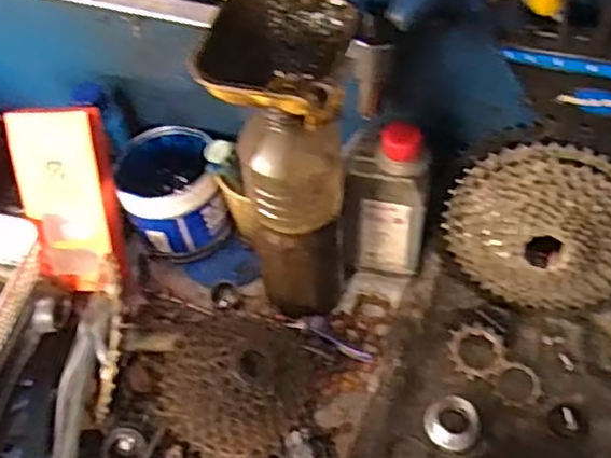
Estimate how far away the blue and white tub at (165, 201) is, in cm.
69.8
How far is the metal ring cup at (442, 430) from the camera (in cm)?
58.6
